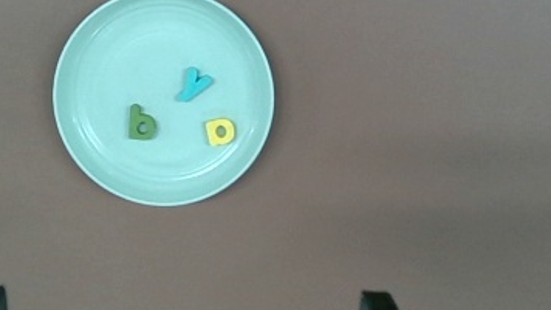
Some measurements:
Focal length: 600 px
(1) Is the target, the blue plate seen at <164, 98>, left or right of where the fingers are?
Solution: left
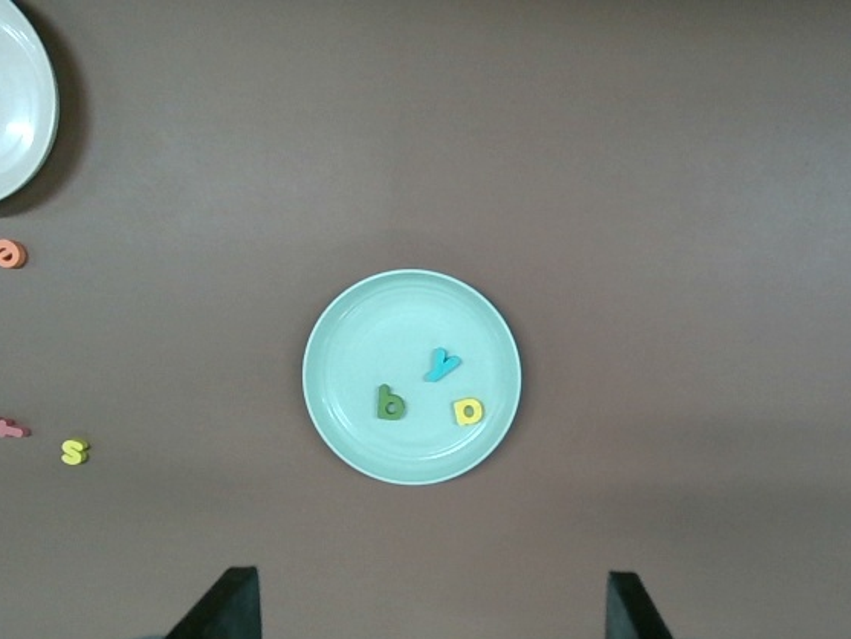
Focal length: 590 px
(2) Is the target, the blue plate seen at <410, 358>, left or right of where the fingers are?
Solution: left
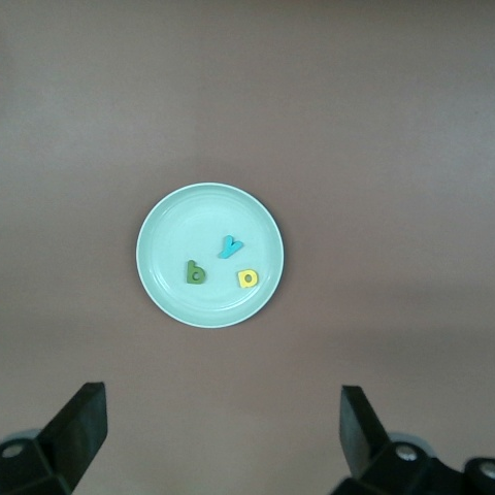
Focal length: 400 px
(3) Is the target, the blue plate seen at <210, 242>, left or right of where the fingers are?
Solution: left
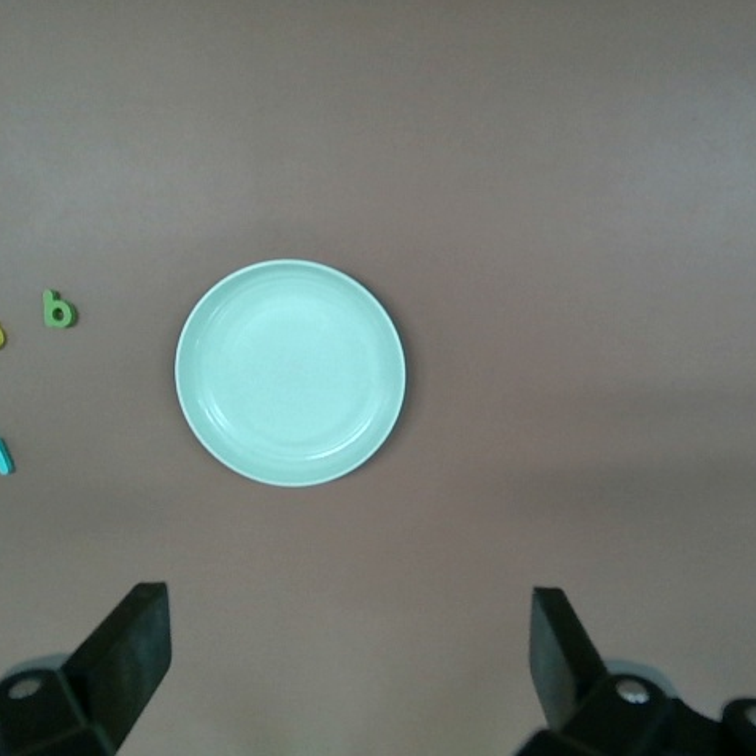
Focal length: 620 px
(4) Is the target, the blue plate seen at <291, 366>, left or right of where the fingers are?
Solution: left
